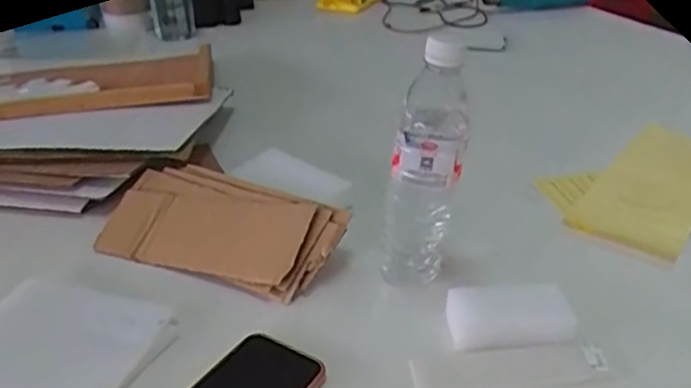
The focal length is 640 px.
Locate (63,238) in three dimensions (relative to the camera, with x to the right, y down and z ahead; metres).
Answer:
(-0.318, 0.050, 0.728)

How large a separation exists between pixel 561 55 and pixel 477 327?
0.799 meters

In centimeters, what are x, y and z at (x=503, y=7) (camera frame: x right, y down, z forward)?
(31.5, -37.2, 128.5)

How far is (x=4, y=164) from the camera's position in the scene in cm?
74.5

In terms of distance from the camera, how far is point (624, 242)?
2.122 feet

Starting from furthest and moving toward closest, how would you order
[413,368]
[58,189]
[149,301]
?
1. [58,189]
2. [149,301]
3. [413,368]

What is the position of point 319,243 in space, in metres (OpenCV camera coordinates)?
(-0.023, 0.045, 0.586)

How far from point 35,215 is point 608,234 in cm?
61.7

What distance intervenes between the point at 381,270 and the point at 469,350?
11.9 centimetres

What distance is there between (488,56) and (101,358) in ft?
2.626

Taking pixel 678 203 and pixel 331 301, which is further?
pixel 678 203

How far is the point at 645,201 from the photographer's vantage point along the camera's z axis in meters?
0.721

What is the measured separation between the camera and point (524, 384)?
48.1 cm

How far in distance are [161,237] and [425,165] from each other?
0.297m

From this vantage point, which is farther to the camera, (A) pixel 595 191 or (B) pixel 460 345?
(A) pixel 595 191

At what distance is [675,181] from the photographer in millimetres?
739

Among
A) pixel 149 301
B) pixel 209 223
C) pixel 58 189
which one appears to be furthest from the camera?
pixel 58 189

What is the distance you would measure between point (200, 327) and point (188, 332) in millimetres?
10

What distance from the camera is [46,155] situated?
729 mm

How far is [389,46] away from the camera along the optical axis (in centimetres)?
124.2

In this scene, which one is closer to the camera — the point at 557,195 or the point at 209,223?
the point at 209,223

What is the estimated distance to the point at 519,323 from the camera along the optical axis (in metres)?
0.517

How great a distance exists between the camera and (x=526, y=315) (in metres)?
0.520
